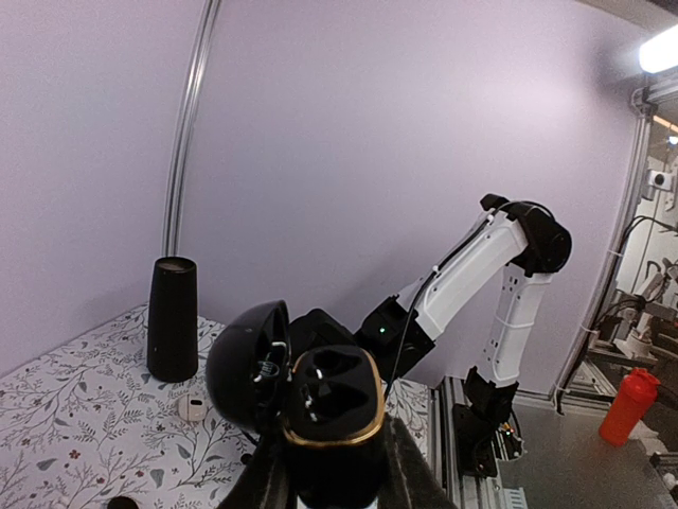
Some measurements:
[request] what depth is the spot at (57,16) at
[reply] Somewhere near 36.9 centimetres.
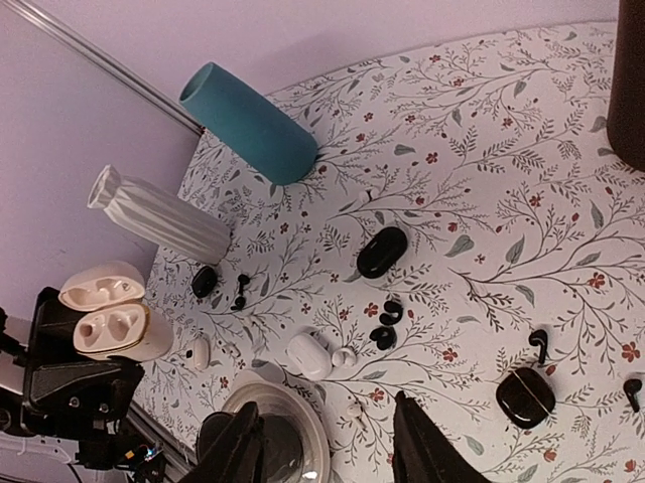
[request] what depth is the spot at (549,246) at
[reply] Somewhere near 28.8 centimetres.
